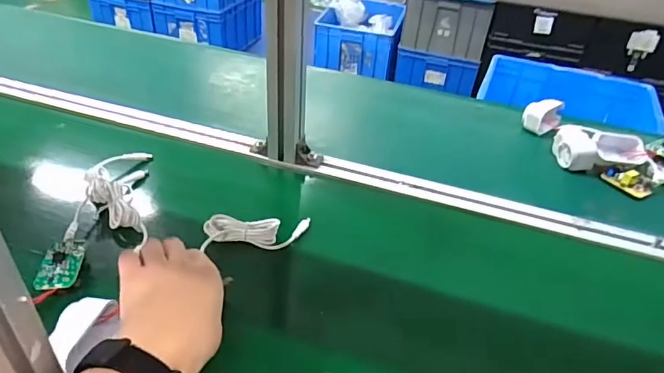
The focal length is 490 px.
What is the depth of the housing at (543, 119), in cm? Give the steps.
Edges: (521, 117), (561, 117)
True span: about 6.5 cm
Apparent span = 561 - 521 = 40 px
Depth = focal length * true span / apparent span = 490 * 6.5 / 40 = 79.6 cm
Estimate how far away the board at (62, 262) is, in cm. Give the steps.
Edges: (34, 290), (85, 241)
True span: about 6.9 cm
Apparent span = sqrt((85 - 34)^2 + (290 - 241)^2) = 71 px
Depth = focal length * true span / apparent span = 490 * 6.9 / 71 = 47.6 cm
